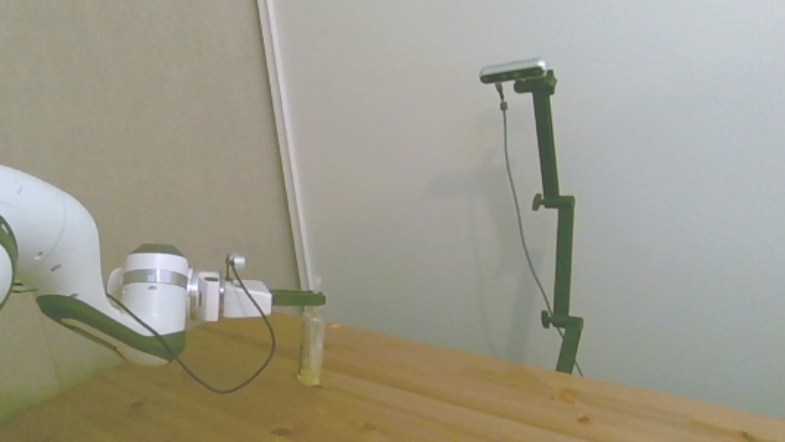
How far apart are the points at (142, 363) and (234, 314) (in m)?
0.152
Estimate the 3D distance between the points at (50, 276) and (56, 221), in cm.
6.6
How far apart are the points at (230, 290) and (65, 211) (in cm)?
30.4
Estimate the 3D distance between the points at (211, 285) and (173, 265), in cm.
7.3
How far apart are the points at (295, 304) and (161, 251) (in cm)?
25.1
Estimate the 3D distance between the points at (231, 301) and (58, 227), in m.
0.316
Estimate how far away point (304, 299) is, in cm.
99.2
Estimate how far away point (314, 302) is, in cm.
99.9
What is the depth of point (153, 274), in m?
0.836
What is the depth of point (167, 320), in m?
0.824
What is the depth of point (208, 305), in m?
0.899
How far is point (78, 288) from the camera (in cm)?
68.0
